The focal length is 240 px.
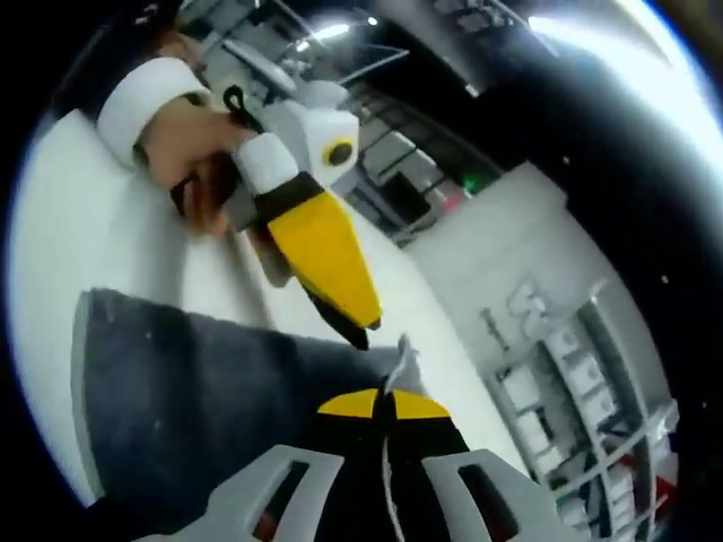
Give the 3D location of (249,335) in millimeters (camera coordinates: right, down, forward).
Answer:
(-91, 39, 151)

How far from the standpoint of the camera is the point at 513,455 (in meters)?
0.559

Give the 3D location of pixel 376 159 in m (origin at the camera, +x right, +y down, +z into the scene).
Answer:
(0.003, -2.355, 4.248)

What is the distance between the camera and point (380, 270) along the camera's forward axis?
0.559m

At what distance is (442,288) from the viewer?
2638 mm

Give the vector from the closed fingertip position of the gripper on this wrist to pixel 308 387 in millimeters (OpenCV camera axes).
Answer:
(-63, 27, 40)

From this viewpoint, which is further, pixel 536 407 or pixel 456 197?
pixel 456 197

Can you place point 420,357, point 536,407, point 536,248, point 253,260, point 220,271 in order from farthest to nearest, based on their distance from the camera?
point 536,248 → point 536,407 → point 420,357 → point 253,260 → point 220,271

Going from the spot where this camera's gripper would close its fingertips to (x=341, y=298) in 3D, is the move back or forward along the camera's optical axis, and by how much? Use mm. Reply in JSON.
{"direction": "back", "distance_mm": 34}

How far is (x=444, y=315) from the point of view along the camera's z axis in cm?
92.1

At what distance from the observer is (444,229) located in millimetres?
2698

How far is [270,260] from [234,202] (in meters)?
0.052

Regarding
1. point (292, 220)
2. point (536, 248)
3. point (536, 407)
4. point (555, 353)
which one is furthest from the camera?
point (536, 248)

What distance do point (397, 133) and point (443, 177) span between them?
1558 millimetres

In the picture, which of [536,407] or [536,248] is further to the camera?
[536,248]

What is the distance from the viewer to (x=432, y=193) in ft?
11.869

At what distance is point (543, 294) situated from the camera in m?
2.173

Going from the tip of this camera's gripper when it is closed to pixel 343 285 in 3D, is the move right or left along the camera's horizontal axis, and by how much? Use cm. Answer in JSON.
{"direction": "left", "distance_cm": 2.4}

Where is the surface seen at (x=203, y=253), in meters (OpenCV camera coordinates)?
(-0.137, -0.022, 0.154)

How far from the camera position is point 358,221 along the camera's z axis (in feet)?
2.307

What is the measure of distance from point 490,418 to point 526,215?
8.061 ft

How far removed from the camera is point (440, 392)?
1.283 feet

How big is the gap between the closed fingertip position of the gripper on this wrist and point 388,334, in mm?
241

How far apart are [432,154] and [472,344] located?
3219mm

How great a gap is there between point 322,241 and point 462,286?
273.6 centimetres

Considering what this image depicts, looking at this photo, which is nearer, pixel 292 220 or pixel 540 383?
pixel 292 220

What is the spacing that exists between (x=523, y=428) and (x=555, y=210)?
7.716 feet
